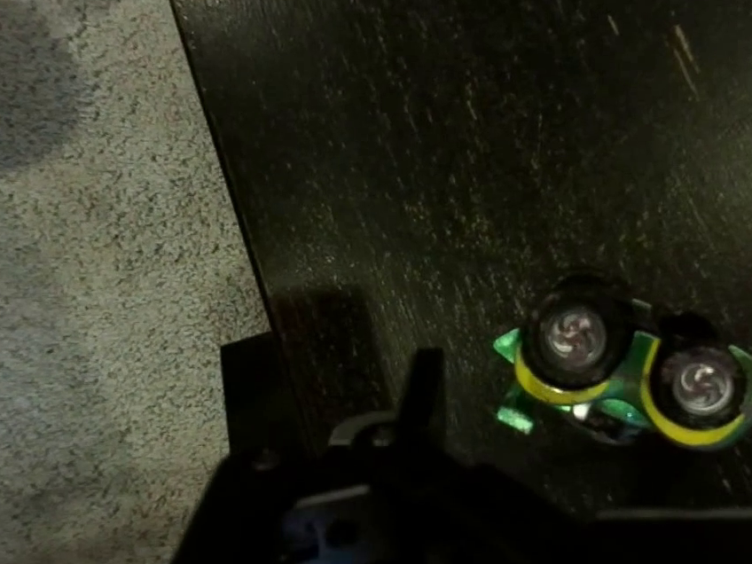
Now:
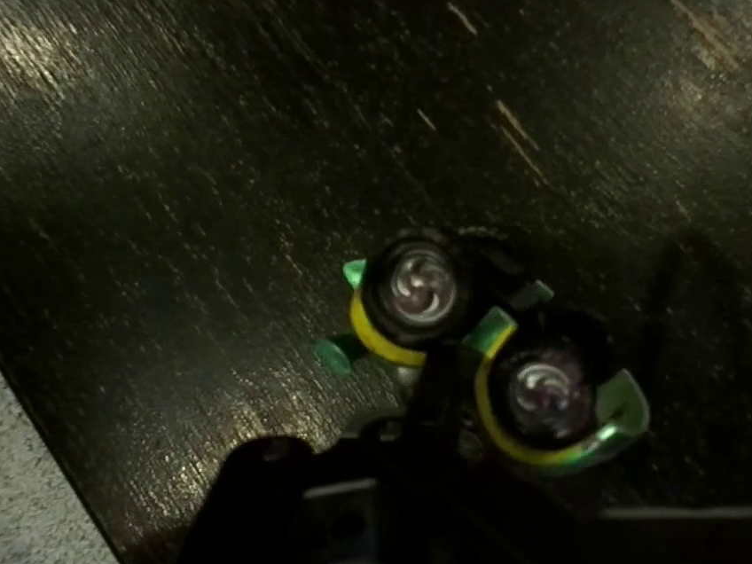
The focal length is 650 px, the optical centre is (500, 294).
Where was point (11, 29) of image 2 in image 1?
out of view
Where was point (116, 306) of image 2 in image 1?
[323, 106]
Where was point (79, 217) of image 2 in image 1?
[312, 30]
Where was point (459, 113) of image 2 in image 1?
[643, 28]
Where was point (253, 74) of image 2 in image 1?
out of view
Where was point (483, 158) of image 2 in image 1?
[653, 68]
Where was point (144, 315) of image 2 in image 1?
[344, 119]
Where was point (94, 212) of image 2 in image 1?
[325, 29]
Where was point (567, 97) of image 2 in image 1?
[735, 39]
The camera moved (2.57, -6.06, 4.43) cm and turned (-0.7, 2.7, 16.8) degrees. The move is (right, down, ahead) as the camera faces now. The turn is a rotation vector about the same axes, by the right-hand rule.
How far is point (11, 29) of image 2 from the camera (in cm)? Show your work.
Match in image 1: out of view, so can't triangulate
Depth by eye ≈ 24.5 cm
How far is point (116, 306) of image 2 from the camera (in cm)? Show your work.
Match in image 1: (323, 106)
Lens distortion: small
Corrected for the turn = (323, 106) rotated by (0.7, -2.7, -16.8) degrees = (240, 159)
Parallax in y = 159 − 306 = -147 px
Pixels from centre = 159 − 294 = -135 px
Depth = (focal length × move down − pixels from centre × move ahead) / parallax = (650 × (-6.06) − (-135) × 4.43) / (-147) = (-3939 − (-598.05)) / (-147) = -3340.95 / (-147) = 22.7 cm
